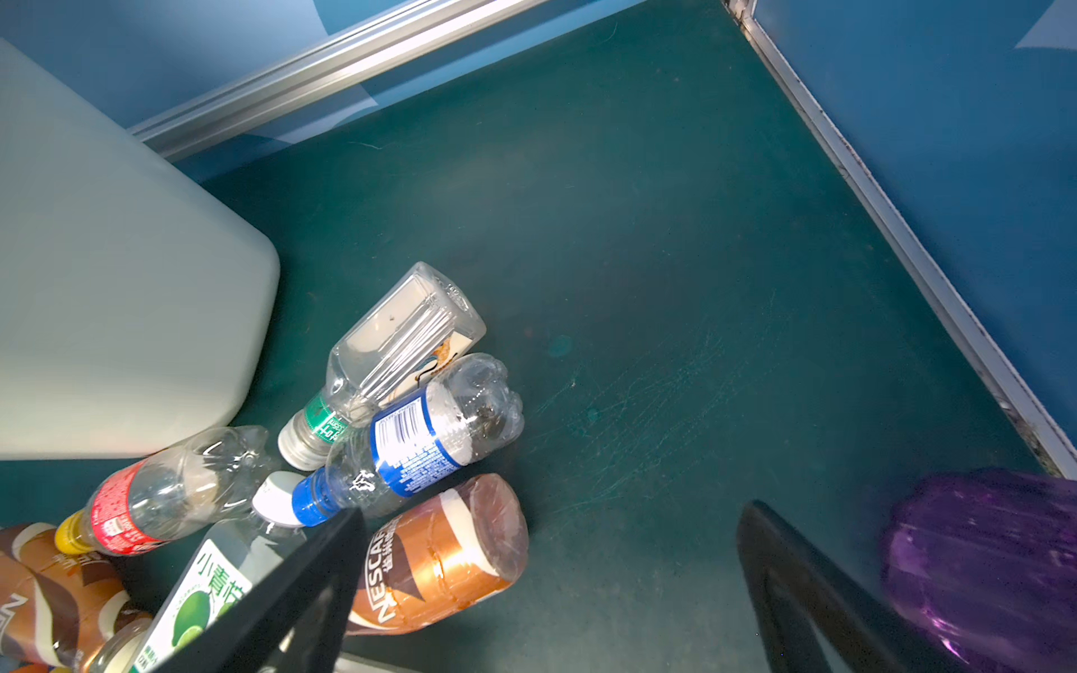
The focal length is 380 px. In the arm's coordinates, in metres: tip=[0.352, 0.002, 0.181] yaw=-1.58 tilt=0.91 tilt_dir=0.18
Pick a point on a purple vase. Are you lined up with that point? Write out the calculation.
Purple vase: at (981, 538)
Where the gripper would land if lowered vertically: (600, 502)
Offset right in the image ≈ 0.168 m
Offset up in the image ≈ -0.012 m
Image right, in the arm's axes = (cos(yaw), sin(yaw)) = (cos(-1.58), sin(-1.58)) = (-0.009, -1.000)
Image up, in the arm's axes = (-sin(yaw), cos(yaw)) = (1.000, -0.009)
Move = offset right × image right + offset up × image up = 0.168 × (-0.009, -1.000) + (-0.012) × (1.000, -0.009) = (-0.014, -0.168) m
Goal = tip + move = (0.352, 0.002) + (-0.014, -0.168) = (0.338, -0.166) m
Distance to move = √((-0.014)² + (-0.168)²) = 0.169 m
Lined up (within 0.02 m)? 0.169 ≥ 0.02, so no
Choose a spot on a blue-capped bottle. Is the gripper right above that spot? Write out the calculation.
Blue-capped bottle: at (458, 419)
Where the gripper would land if lowered vertically: (600, 502)
Offset right in the image ≈ -0.076 m
Offset up in the image ≈ 0.044 m
Image right, in the arm's axes = (cos(yaw), sin(yaw)) = (cos(-1.58), sin(-1.58)) = (-0.009, -1.000)
Image up, in the arm's axes = (-sin(yaw), cos(yaw)) = (1.000, -0.009)
Move = offset right × image right + offset up × image up = -0.076 × (-0.009, -1.000) + 0.044 × (1.000, -0.009) = (0.045, 0.076) m
Goal = tip + move = (0.352, 0.002) + (0.045, 0.076) = (0.397, 0.078) m
Distance to move = √(0.045² + 0.076²) = 0.088 m
Lined up (within 0.02 m)? 0.088 ≥ 0.02, so no
